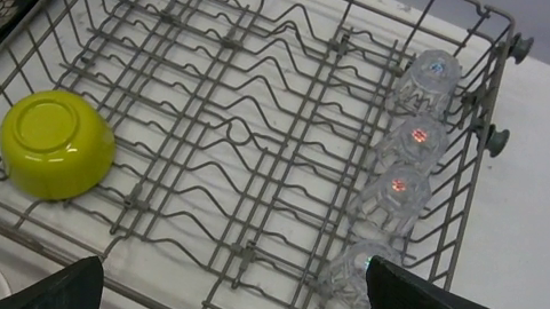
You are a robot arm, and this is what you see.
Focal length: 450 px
For lining up with the yellow-green bowl at (x=57, y=144), which lateral direction is correct for the gripper? -> left
What should the robot do to move the yellow-green bowl at (x=57, y=144) to where the rack at (x=238, y=68) is? Give the distances along the camera's left/right, up/down and forward/back. In centimetres, please. No need to be exact. Count right and down and forward as positive. -> 17, -11, 12
